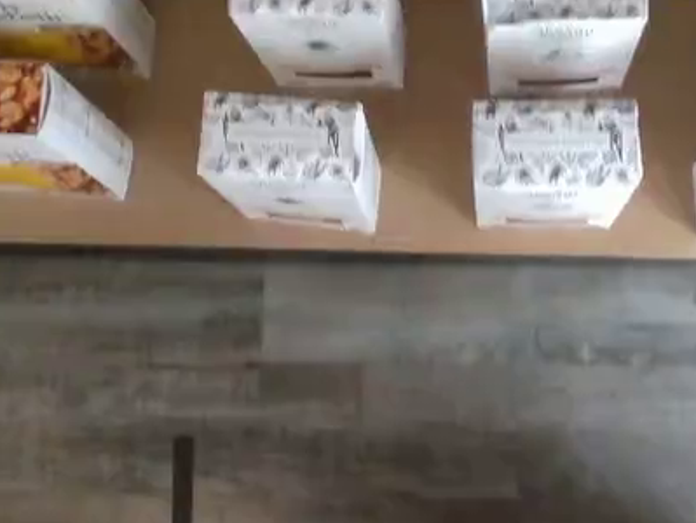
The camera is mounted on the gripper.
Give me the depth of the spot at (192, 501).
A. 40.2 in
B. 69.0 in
A
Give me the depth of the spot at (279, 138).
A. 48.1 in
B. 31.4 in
B
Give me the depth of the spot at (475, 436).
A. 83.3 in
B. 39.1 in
B
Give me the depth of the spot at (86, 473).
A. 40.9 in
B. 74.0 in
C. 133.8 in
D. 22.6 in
A
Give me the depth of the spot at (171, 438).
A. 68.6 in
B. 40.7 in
B
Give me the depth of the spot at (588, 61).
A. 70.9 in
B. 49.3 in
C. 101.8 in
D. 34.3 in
D
